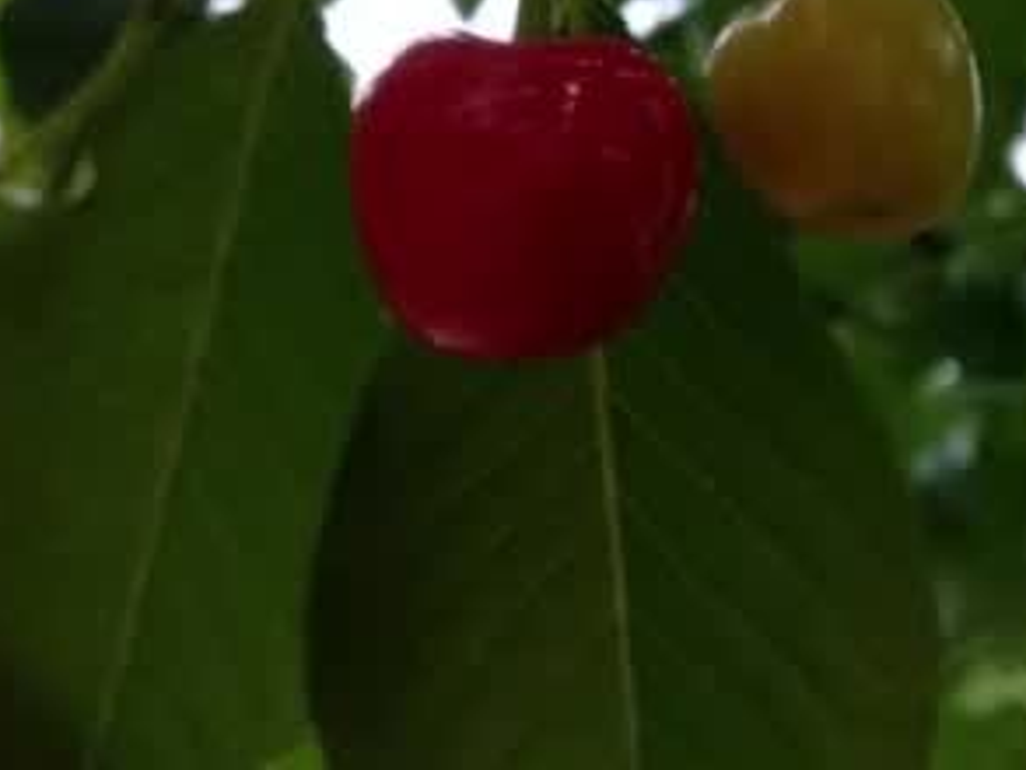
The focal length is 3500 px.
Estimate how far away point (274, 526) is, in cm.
24.3
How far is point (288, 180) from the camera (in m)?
0.24
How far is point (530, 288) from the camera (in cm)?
21.1
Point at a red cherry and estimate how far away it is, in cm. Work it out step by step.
Position in the image: (523, 190)
Edges: (358, 232), (695, 148)
Span in the image = sqrt((695 - 358)**2 + (232 - 148)**2) = 347 px
Real span ~ 2.1 cm
Distance = focal length * real span / span in the image = 3500 * 2.1 / 347 = 21.2 cm
